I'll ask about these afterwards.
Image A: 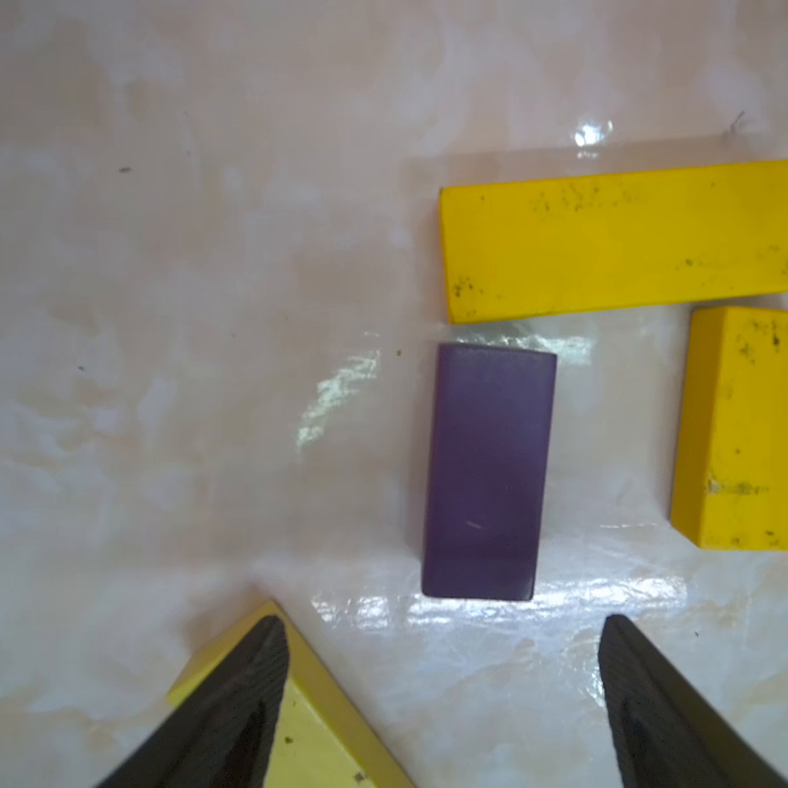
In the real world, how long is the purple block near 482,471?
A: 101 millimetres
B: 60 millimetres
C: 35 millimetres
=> B
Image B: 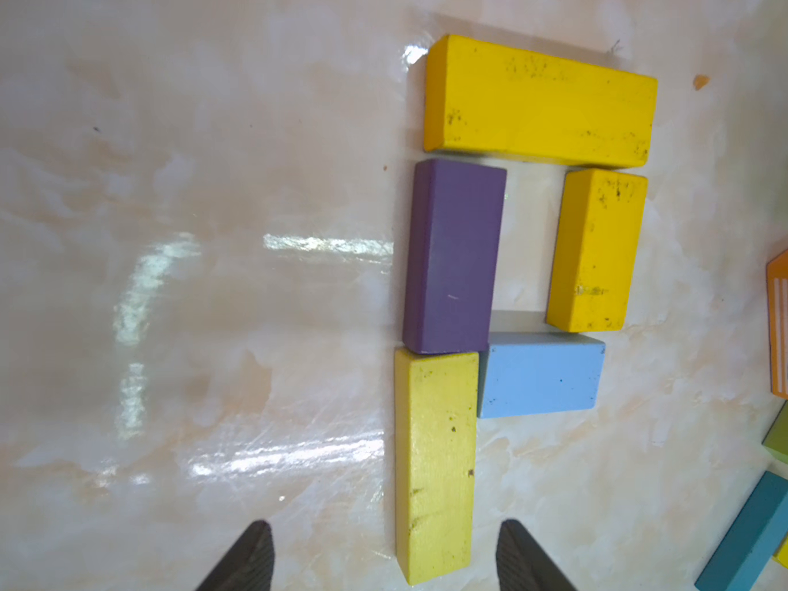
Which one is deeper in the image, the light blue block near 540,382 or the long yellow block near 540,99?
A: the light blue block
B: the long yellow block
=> A
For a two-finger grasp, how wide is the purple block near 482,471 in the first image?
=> 29 millimetres
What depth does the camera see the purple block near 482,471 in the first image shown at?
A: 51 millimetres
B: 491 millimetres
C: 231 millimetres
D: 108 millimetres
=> D
